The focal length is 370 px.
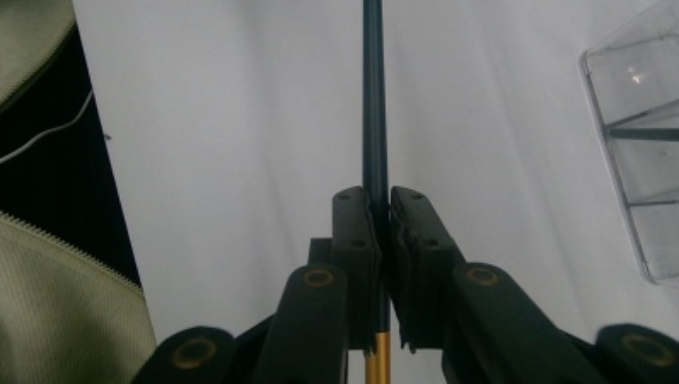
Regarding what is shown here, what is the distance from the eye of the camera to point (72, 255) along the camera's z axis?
20.7 cm

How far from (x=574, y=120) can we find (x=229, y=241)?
188mm

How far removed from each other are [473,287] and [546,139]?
15.6 cm

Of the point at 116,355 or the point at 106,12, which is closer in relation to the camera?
the point at 106,12

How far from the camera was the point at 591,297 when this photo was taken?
0.184 metres

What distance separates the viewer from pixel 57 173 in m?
0.211

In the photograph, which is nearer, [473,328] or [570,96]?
[473,328]

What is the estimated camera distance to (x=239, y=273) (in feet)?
0.592

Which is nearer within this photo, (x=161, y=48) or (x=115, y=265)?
(x=161, y=48)

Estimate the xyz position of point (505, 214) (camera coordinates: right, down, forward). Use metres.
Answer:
(0.084, 0.011, 0.187)

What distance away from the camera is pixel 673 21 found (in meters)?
0.145

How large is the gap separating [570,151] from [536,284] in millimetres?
71

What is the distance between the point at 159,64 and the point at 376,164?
0.151 meters

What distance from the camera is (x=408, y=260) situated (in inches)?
2.99

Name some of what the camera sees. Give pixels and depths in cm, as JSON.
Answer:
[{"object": "dark brush", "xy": [374, 93], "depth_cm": 9.2}]

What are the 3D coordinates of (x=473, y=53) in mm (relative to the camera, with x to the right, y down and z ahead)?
(70, -73, 194)

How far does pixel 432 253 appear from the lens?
7.4 cm

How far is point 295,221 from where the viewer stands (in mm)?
184
